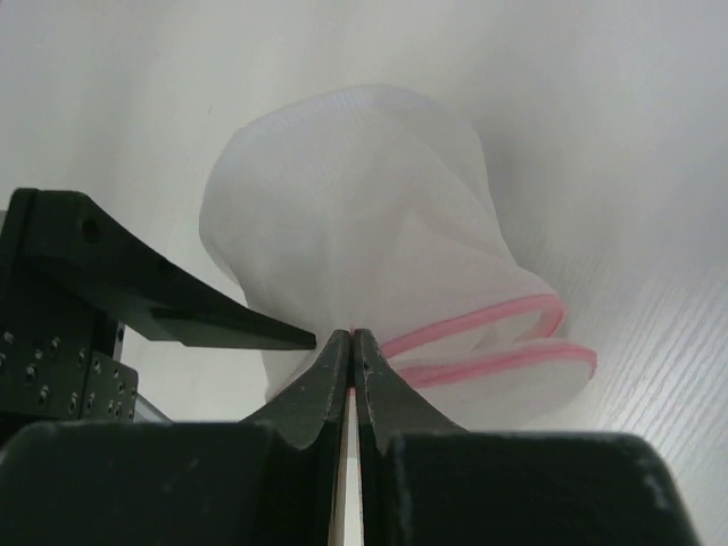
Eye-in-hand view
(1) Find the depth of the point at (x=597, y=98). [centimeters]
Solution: 25.3 centimeters.
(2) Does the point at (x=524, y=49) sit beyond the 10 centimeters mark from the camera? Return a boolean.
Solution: True
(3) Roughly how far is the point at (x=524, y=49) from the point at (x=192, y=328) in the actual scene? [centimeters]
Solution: 24.7 centimeters.
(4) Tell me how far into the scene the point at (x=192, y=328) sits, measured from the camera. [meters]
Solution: 0.178 meters.
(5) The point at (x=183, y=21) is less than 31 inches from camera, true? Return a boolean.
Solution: True
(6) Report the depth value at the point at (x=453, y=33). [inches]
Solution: 11.3 inches.
